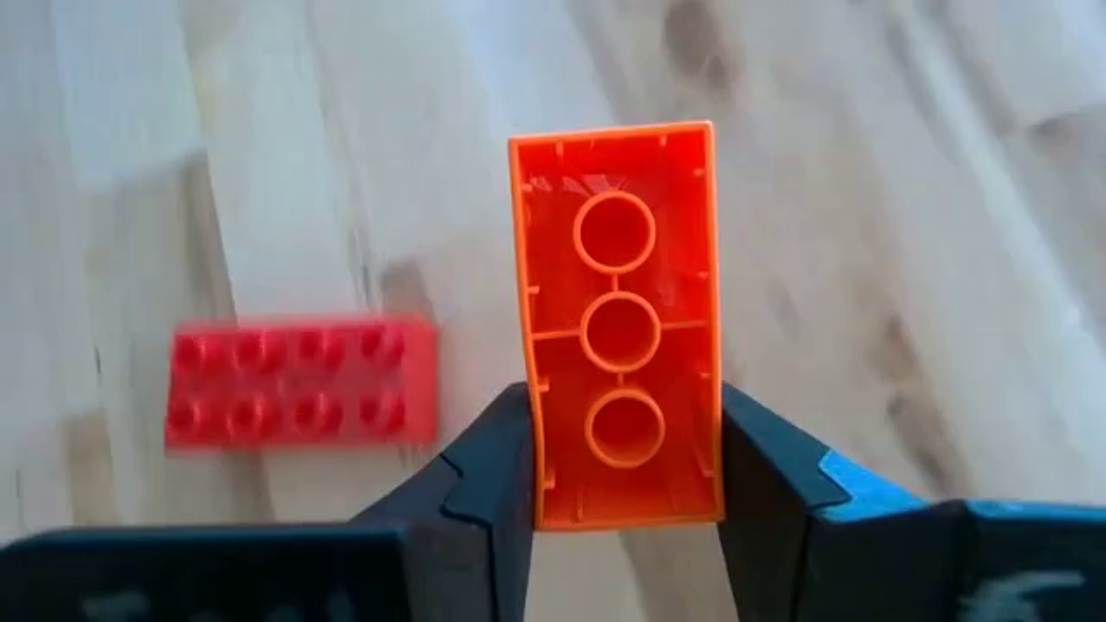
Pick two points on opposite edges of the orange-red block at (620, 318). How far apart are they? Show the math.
True size ≈ 6.2 cm
Edge pixels: (610, 130), (633, 525)
Size in pixels = √((633 - 610)² + (525 - 130)²) = 396 px
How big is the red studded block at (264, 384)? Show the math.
True size ≈ 6.5 cm
Edge pixels: (170, 387), (434, 379)
Size in pixels = √((434 - 170)² + (387 - 379)²) = 264 px
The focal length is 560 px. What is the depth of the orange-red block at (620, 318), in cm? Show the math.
Depth = focal length × true size / size in pixels = 560 × 6.2 / 396 = 8.8 cm
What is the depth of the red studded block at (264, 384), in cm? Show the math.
Depth = focal length × true size / size in pixels = 560 × 6.5 / 264 = 13.8 cm
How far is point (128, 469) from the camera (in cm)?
15.5
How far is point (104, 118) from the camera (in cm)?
18.1
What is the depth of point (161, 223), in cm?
17.0
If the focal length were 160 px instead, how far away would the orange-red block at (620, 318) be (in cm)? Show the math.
Depth = focal length × true size / size in pixels = 160 × 6.2 / 396 = 2.5 cm
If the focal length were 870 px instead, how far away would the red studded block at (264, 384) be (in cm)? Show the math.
Depth = focal length × true size / size in pixels = 870 × 6.5 / 264 = 21.4 cm
